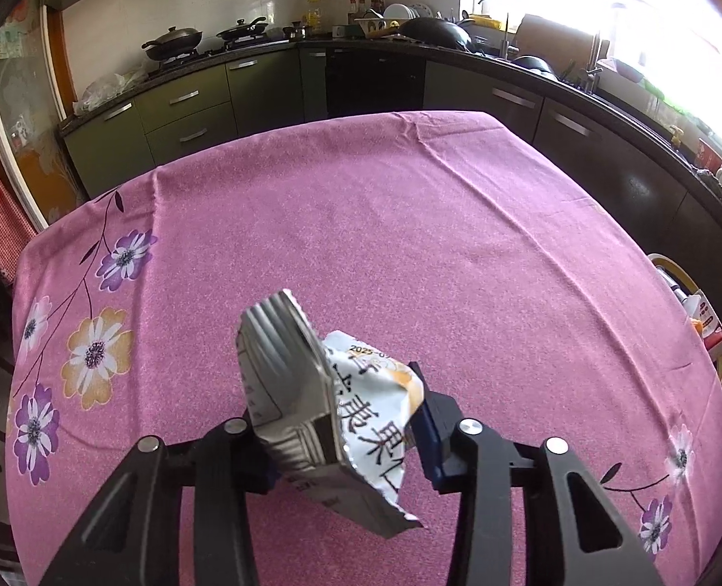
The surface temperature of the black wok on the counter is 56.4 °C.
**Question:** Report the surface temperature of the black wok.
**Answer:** 56.4 °C

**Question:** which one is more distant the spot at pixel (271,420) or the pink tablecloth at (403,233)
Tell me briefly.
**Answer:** The pink tablecloth at (403,233) is deeper.

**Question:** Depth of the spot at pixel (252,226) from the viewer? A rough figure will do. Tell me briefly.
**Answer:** 19 cm, roughly.

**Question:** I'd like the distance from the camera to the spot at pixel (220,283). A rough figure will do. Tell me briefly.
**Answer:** I'd estimate 16 cm.

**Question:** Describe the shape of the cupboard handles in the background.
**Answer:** They are slim, elongated bars.

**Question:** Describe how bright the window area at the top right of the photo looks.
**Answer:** It is very bright and washed out.

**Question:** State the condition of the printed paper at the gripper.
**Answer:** It is crumpled and creased.

